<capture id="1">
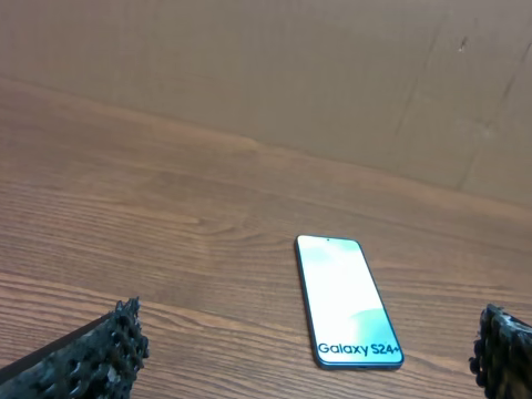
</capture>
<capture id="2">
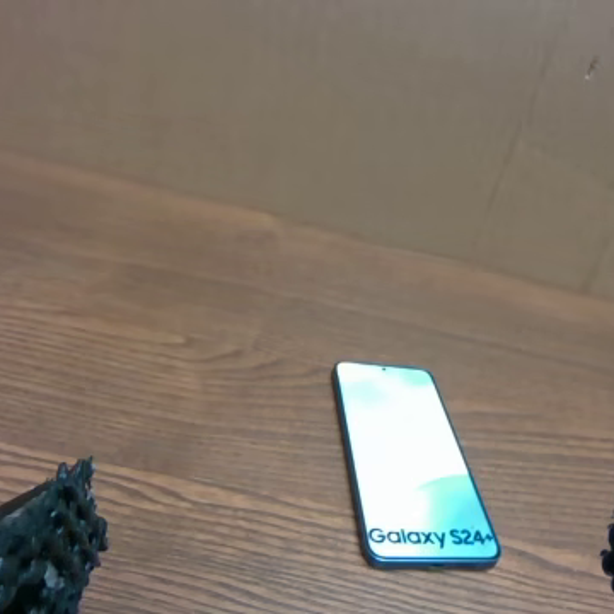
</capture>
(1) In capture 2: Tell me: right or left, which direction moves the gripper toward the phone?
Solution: right
